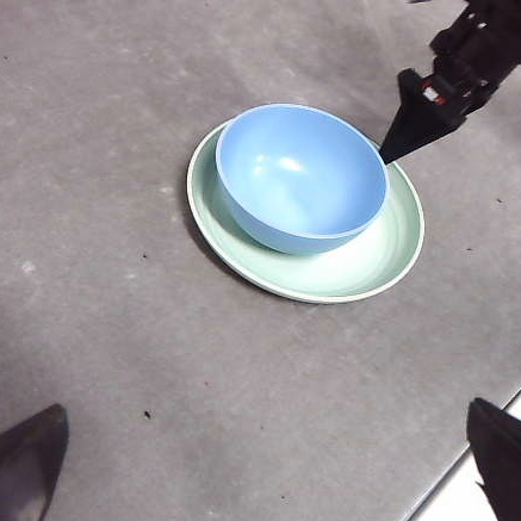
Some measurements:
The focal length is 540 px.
Could you estimate how far the plate at 380,250 is from the fingertips of the gripper?
[A] 14 inches
[B] 9 inches
=> A
Is the gripper pointing at the bowl at 299,178 tightly enough, meaning within 0.49 inches?
[A] Yes
[B] No
=> B
Along the gripper's pointing direction, would the bowl at 299,178 lie beyond a 6.2 inches advance?
[A] No
[B] Yes
=> B
